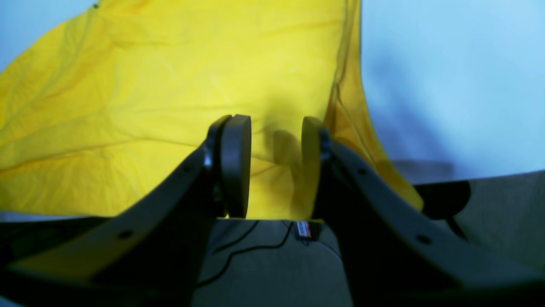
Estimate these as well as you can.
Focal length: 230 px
> Give me the depth of the T-shirt at pixel (170, 85). In millimeters, please.
224 mm.
> Which of pixel (532, 259) and pixel (159, 46) is the camera farther from?
Pixel (532, 259).
> How far do you reckon the T-shirt at pixel (170, 85) is from pixel (532, 259) in millimeters?
1172 mm.
